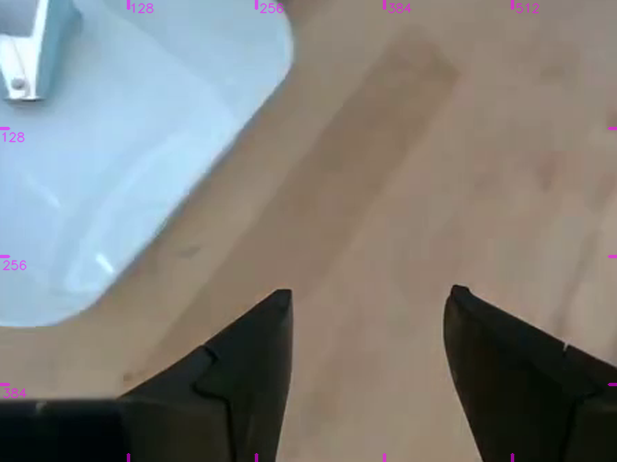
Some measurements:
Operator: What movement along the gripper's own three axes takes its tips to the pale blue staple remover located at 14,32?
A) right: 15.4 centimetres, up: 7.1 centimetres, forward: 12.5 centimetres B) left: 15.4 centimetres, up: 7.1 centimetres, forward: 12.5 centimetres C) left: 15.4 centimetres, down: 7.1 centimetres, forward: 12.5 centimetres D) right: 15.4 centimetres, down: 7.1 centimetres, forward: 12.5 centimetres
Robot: B
